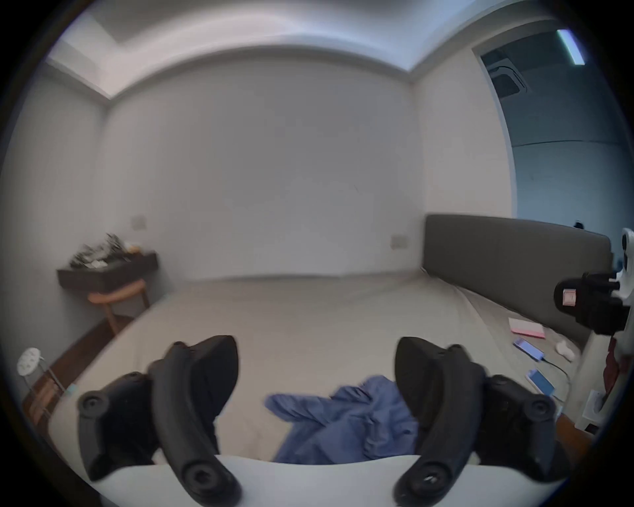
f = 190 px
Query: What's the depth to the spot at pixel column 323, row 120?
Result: 1199 mm
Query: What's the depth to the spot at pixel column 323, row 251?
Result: 1397 mm
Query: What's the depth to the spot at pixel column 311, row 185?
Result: 1292 mm
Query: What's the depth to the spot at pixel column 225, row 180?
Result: 1172 mm
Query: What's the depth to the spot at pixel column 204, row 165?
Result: 1116 mm
